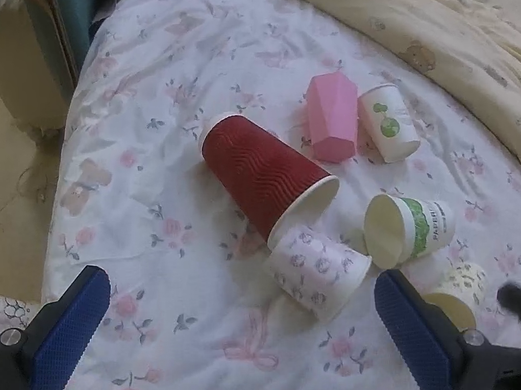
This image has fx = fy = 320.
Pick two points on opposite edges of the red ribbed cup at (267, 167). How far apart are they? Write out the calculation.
Actual size ≈ 7.0 cm
Edges: (240, 208), (284, 143)
Size in the image = √((284 − 240)² + (208 − 143)²) = 78 px
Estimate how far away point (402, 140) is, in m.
0.332
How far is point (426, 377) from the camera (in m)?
0.063
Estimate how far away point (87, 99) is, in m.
0.369
